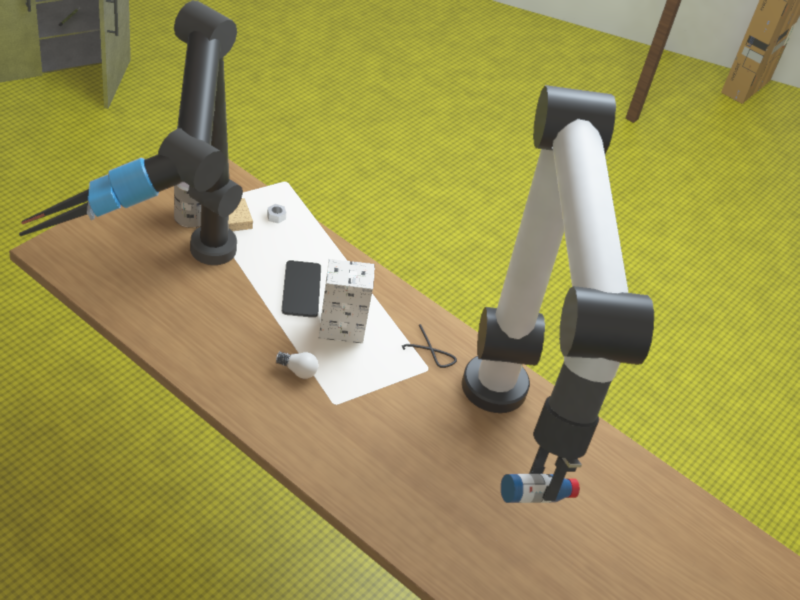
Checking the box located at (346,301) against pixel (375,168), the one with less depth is the box located at (346,301).
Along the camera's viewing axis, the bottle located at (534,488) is 1.69 m out.
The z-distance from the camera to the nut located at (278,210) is 2.48 m.
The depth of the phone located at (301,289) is 2.33 m.
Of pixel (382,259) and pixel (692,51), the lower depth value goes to pixel (382,259).
